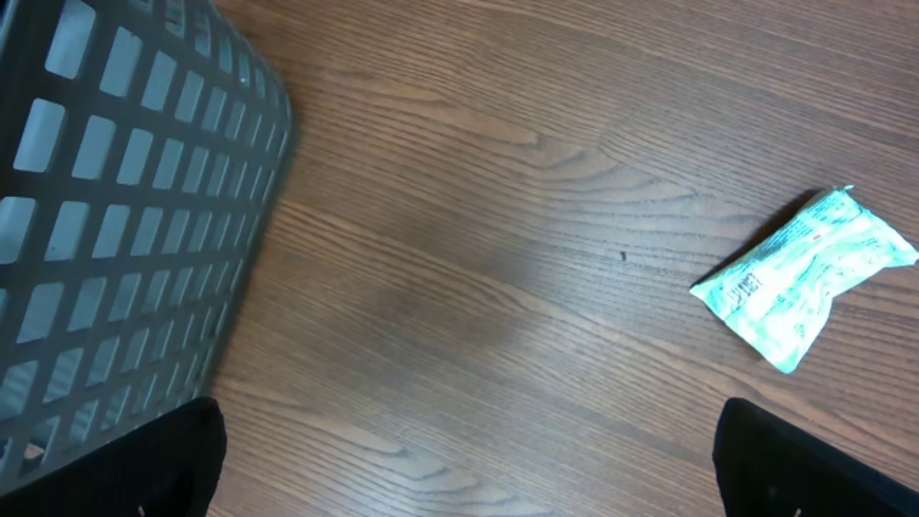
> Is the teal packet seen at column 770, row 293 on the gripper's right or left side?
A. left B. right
B
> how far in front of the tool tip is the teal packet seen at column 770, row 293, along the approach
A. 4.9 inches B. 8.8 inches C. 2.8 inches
B
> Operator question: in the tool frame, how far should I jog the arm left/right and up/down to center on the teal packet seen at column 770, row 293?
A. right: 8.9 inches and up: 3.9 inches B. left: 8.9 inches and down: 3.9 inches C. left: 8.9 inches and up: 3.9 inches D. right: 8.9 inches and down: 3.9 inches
D
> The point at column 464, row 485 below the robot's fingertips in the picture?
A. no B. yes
B
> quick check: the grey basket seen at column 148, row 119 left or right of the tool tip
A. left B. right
A
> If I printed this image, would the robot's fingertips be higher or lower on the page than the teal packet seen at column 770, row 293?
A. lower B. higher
A
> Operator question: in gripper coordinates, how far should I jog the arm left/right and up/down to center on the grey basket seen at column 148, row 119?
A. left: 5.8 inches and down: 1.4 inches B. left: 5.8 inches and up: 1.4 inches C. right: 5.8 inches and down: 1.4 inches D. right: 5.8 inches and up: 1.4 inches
B
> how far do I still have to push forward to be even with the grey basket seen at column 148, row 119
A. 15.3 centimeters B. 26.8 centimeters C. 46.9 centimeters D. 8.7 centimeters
A
